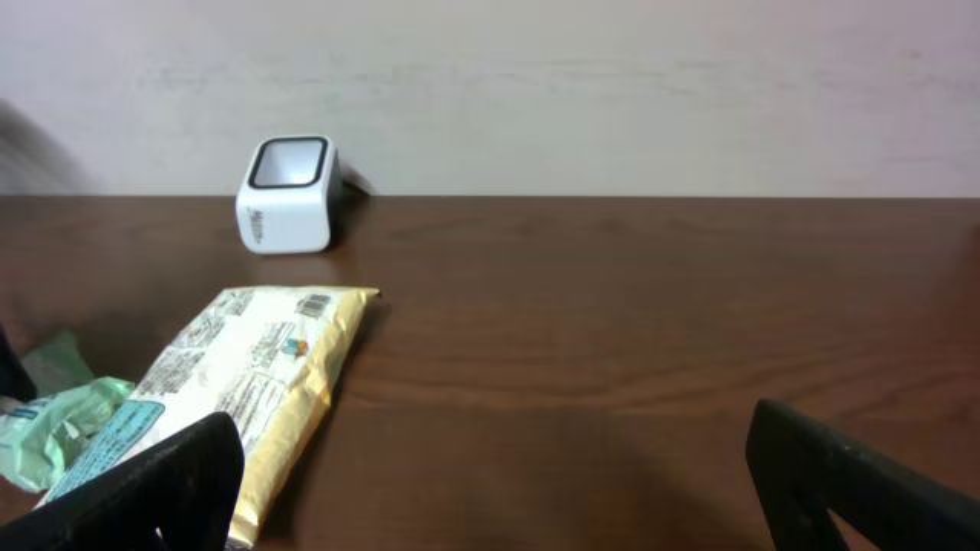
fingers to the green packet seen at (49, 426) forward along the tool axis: 13.6 centimeters
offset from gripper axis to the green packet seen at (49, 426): 23.8 centimeters left, 11.6 centimeters down
